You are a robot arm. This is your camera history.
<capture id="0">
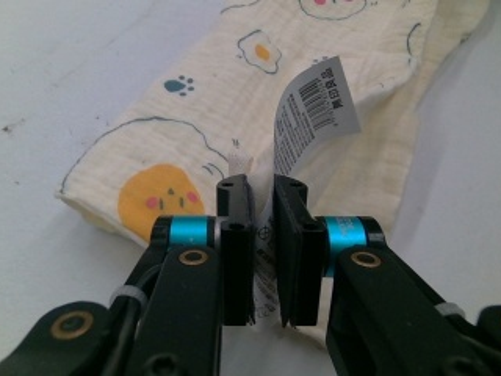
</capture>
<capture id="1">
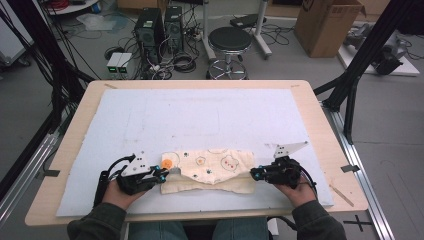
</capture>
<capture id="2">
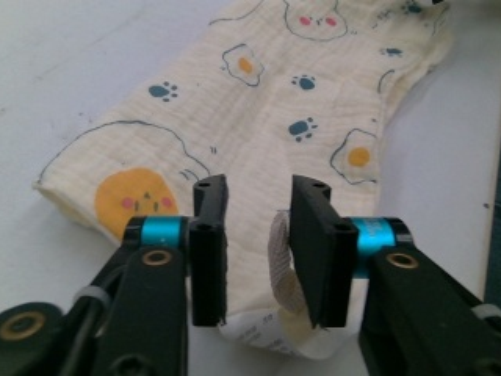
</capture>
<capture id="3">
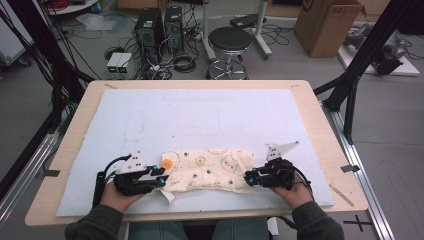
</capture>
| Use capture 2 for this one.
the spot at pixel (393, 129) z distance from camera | 215 millimetres |
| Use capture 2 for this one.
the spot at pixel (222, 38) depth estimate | 215 millimetres |
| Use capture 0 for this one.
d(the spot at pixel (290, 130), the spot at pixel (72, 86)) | 158 millimetres |
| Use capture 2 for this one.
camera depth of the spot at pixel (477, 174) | 198 millimetres |
